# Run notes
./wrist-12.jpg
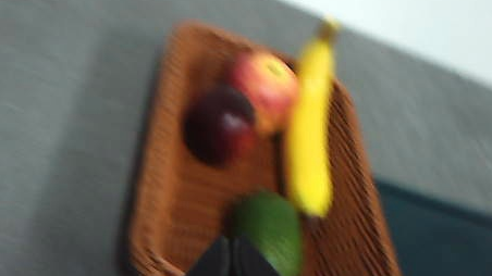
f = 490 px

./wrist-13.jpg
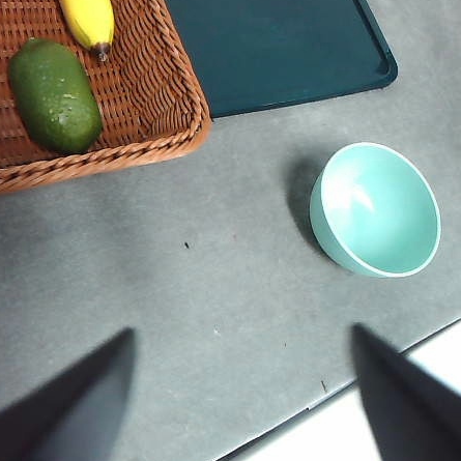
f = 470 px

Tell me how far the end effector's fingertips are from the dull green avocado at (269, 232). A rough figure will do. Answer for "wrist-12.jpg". It's 214 millimeters.
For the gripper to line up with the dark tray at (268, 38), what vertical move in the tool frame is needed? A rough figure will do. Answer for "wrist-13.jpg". About 81 millimeters up.
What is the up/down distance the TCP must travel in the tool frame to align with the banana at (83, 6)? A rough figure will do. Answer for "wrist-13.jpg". Around 100 millimeters up, I think.
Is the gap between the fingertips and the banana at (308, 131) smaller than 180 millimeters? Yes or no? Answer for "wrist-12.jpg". No
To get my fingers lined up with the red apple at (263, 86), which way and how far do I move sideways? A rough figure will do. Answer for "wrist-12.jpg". Estimate: 26 millimeters right.
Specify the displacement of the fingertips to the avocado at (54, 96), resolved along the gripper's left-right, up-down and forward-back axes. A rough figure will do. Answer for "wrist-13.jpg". That's 123 millimeters left, 42 millimeters up and 208 millimeters forward.
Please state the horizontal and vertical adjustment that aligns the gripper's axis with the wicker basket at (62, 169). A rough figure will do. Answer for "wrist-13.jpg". About 115 millimeters left and 1 millimeter up.
